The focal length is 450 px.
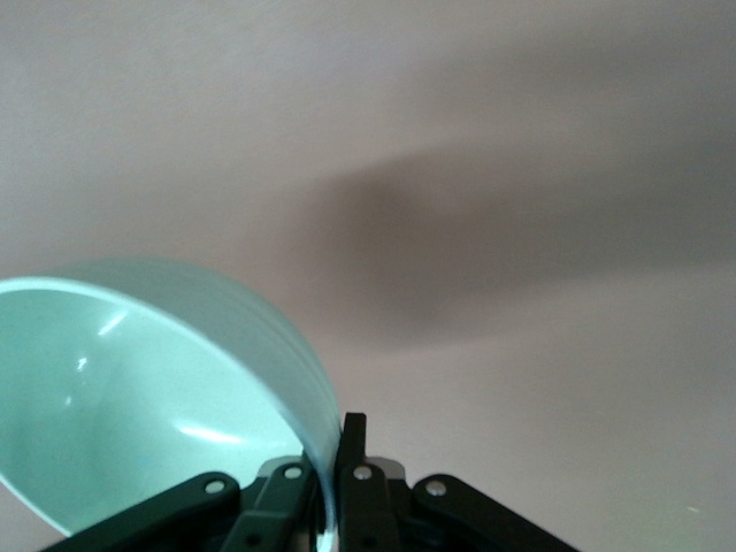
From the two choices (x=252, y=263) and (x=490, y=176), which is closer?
(x=490, y=176)

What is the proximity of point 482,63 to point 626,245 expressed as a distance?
0.471 feet

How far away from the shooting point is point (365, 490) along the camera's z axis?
110mm

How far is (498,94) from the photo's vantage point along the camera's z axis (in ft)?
0.805

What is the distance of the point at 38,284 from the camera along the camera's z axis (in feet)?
0.360

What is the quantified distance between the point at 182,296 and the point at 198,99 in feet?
0.649

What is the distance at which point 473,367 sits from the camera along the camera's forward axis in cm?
34.1

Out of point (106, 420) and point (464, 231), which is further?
point (464, 231)

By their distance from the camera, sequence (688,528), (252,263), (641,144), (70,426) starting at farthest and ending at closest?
(688,528) → (252,263) → (641,144) → (70,426)

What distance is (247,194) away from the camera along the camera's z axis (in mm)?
294

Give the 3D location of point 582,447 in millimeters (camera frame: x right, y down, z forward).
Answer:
(176, 142, 368)

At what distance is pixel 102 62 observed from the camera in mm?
264

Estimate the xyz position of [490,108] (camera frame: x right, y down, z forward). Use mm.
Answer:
(67, -95, 249)

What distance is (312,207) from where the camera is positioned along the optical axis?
29.3cm

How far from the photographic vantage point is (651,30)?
221 mm

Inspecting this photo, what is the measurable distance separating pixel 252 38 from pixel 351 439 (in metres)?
0.223

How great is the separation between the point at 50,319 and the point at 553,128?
256 millimetres
